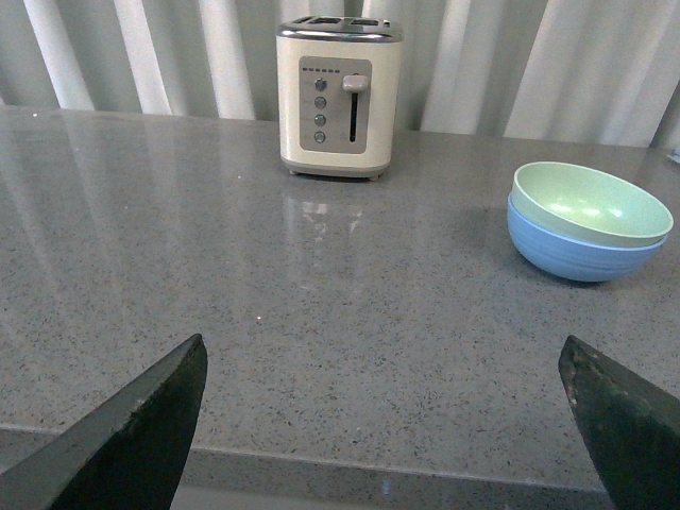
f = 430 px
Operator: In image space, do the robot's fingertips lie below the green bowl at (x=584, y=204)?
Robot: Yes
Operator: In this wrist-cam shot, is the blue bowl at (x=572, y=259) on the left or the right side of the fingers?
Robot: Right
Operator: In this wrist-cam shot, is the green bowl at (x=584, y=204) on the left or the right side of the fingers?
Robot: Right
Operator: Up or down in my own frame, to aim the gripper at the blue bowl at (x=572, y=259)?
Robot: Down
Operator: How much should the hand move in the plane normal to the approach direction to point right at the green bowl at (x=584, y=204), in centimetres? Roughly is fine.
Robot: Right 25 centimetres / down 10 centimetres
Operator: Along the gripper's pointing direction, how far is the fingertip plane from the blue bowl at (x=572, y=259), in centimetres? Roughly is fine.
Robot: About 23 centimetres
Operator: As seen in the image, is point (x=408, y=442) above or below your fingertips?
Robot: Below
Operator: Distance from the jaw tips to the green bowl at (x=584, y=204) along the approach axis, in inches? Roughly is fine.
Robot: About 13 inches
